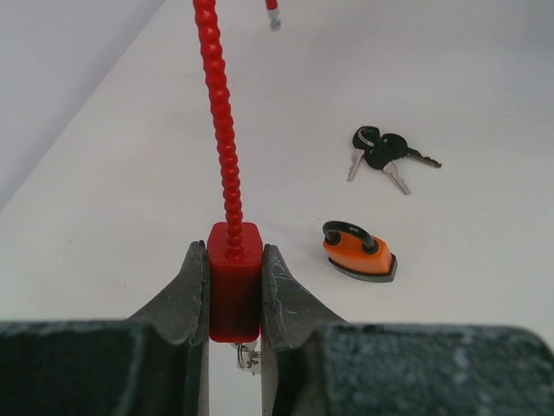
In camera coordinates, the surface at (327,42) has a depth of 42.9 cm.
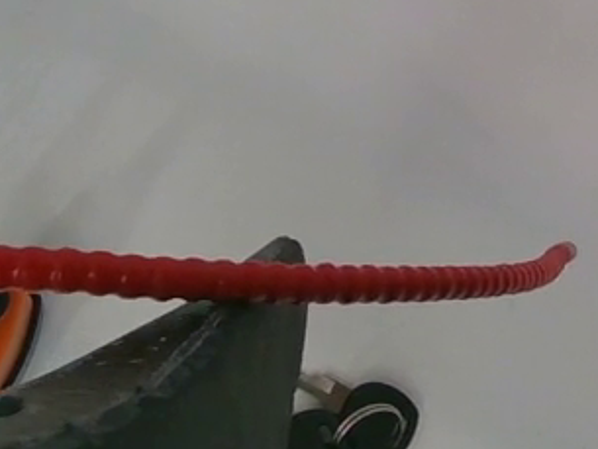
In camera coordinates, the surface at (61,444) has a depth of 7.0 cm.
